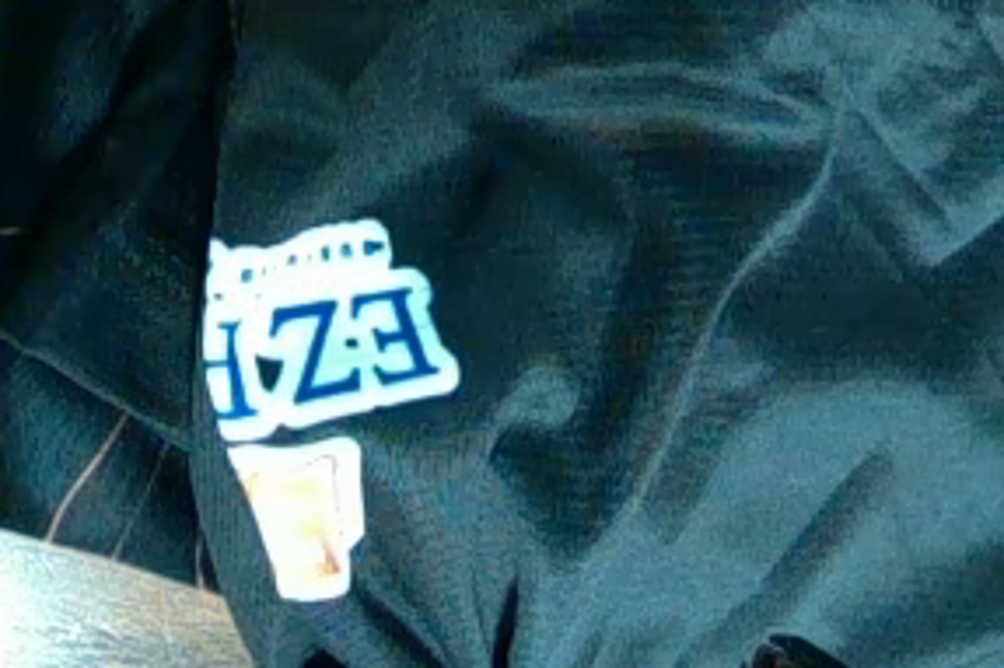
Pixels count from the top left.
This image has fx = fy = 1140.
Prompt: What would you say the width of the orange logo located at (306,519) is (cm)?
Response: About 1.3 cm.

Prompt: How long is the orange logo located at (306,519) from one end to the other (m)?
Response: 0.018 m or so.

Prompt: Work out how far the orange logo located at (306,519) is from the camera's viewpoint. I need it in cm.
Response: Approximately 13.3 cm.

